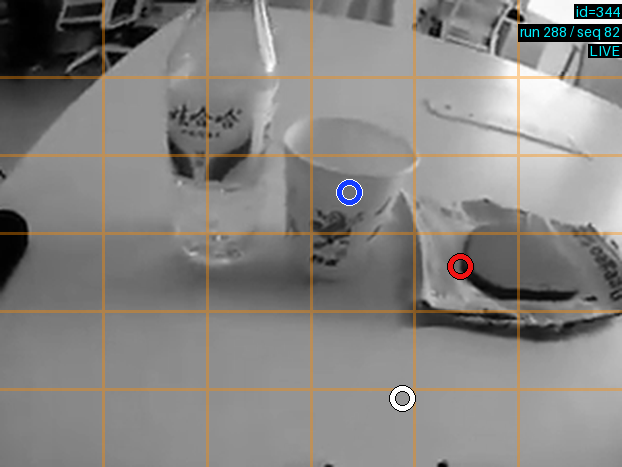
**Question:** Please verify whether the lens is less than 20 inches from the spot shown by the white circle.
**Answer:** yes

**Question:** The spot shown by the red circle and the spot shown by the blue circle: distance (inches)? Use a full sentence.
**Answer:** Measured in 3D, the distance from the spot shown by the red circle to the spot shown by the blue circle is 4.5 inches.

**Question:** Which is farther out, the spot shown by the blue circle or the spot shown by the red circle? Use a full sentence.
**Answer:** When the spot shown by the blue circle and the spot shown by the red circle are compared by camera distance, the farther is the spot shown by the red circle.

